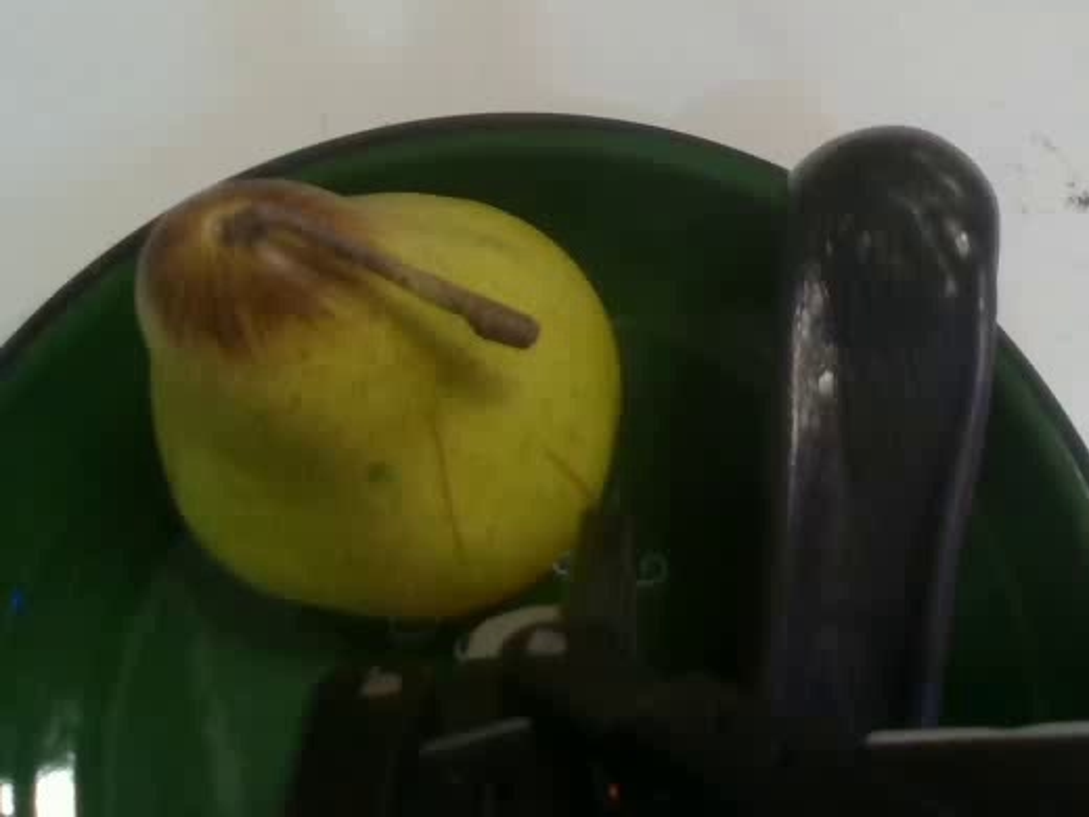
Set the gripper width for the yellow pear: how wide is it?
A) 1.9 inches
B) 2.9 inches
Answer: B
Which sits closer to the camera, the dark purple eggplant or the dark green plate, in this frame?
A) the dark purple eggplant
B) the dark green plate
Answer: A
